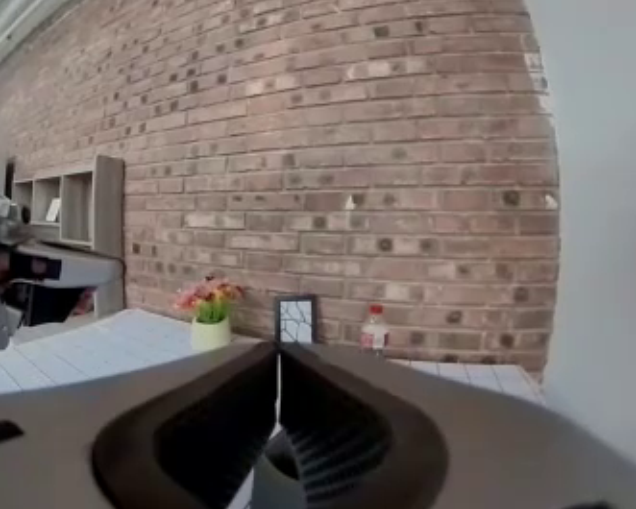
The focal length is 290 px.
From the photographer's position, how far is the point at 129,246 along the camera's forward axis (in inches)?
39.19

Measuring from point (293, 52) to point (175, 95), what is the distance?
0.46 m

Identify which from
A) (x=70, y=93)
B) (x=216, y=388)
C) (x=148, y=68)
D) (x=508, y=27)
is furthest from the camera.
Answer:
(x=70, y=93)

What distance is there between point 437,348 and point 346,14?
37.90 inches

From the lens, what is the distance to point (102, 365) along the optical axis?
58.1cm

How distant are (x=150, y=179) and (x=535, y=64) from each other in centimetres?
126.4

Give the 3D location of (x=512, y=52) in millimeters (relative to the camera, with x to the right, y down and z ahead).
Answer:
(531, -498, 589)

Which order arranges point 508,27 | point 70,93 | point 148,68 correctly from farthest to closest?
point 70,93
point 148,68
point 508,27

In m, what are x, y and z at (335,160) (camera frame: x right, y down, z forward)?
(0.050, -0.249, 0.750)

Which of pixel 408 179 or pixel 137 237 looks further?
pixel 137 237

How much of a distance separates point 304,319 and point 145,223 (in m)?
0.68

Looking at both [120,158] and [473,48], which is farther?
[120,158]

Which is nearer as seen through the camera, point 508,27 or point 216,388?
point 216,388

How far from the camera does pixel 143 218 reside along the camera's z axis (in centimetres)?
95.9

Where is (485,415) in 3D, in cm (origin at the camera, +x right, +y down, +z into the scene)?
(4.2, 4.1, 6.6)

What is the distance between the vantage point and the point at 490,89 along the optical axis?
622 mm

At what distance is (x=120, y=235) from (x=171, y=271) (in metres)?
0.29

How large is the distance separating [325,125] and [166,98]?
2.071 feet

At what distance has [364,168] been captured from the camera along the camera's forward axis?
2.405ft

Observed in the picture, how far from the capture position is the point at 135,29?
2.904ft

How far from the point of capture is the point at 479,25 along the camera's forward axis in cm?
59.6

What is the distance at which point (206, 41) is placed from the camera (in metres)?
0.80

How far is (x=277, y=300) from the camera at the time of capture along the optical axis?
78.2cm
